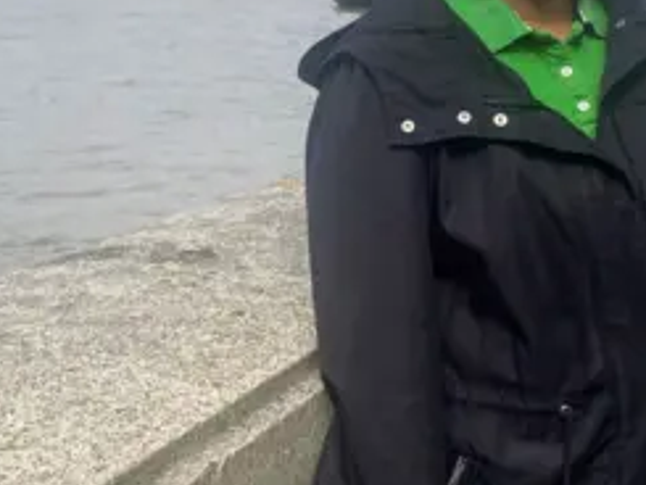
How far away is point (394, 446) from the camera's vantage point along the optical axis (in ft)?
4.46

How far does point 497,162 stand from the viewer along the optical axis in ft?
4.61

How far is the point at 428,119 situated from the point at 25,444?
0.52 metres

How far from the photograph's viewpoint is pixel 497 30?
150 cm

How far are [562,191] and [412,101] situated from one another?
186mm

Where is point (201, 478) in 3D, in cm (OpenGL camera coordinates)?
(-12, -24, -135)

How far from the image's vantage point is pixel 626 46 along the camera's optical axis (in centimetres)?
155

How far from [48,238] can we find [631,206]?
42.0 feet

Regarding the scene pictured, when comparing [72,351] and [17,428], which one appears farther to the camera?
[72,351]

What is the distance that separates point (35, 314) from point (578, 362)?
2.44 feet

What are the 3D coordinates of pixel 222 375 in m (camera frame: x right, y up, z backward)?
(-0.11, -0.15, -1.51)

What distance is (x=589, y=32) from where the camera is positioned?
162cm

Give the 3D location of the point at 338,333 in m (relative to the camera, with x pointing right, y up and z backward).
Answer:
(0.02, -0.09, -1.39)

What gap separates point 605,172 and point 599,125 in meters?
0.07

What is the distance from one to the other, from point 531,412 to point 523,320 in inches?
3.9

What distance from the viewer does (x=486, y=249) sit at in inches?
54.6

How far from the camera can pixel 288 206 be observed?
8.30ft

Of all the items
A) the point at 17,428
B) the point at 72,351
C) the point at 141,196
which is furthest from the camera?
the point at 141,196

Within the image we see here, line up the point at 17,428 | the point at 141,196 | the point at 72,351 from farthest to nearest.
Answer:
the point at 141,196
the point at 72,351
the point at 17,428

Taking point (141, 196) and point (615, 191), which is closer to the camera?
point (615, 191)

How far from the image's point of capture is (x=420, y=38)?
4.73 ft

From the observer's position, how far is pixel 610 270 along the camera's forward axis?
4.70 ft

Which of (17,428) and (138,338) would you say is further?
(138,338)
